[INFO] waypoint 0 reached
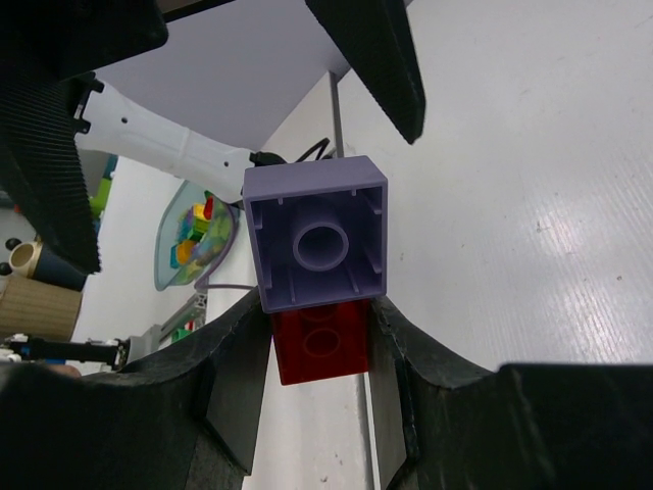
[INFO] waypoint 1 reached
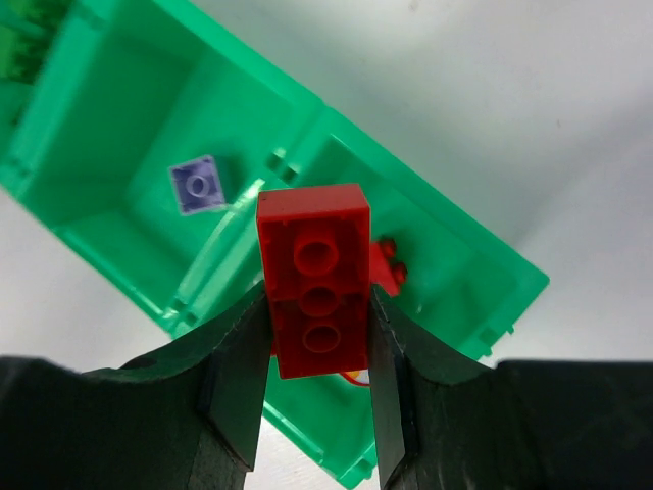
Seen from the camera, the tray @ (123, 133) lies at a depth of 23.6 centimetres.
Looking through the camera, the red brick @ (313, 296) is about 12.7 centimetres away.
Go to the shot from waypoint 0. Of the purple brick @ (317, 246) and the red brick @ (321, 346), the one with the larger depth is the red brick.
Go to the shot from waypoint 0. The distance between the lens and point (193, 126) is 84.6 centimetres.
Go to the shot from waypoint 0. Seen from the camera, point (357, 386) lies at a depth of 46.4 centimetres.
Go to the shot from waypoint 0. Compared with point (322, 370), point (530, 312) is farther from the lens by 19.2 centimetres.
